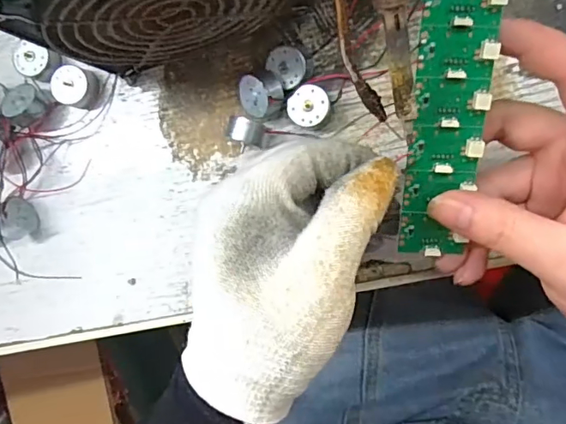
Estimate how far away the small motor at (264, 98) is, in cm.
27.3
